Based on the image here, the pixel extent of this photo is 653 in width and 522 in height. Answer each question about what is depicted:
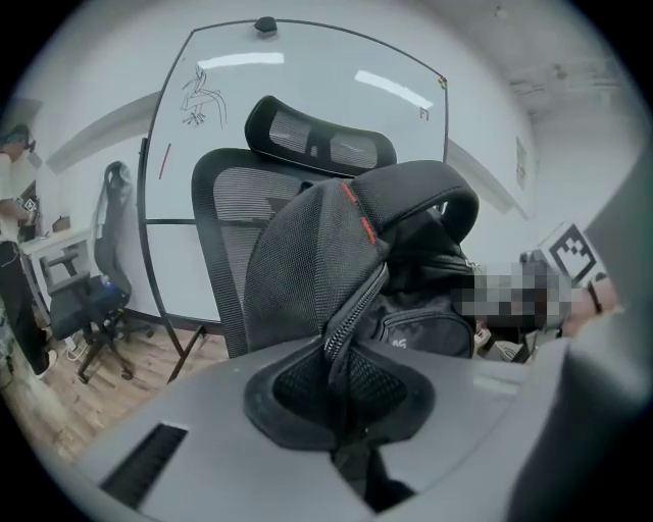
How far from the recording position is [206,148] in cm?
35.2

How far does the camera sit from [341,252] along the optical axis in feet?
0.334

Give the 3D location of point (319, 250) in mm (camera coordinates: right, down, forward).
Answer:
(-6, -6, 102)

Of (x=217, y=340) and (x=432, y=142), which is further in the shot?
(x=217, y=340)

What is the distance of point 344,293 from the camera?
0.096 m

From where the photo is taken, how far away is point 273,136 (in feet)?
0.808

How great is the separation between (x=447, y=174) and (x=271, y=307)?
18.2cm

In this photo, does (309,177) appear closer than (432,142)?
Yes

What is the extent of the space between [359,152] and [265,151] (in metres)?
0.234

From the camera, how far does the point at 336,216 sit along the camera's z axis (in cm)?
10.6

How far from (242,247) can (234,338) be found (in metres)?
0.171

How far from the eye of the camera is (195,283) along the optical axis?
507 millimetres

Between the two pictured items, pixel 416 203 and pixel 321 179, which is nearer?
pixel 416 203

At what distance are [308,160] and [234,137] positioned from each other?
0.308 m

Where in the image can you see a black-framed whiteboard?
(307, 108)

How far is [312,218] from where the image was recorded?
10.7 centimetres

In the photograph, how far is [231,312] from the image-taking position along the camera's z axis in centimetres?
24.2

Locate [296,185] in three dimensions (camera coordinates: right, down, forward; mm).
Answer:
(-70, -160, 309)
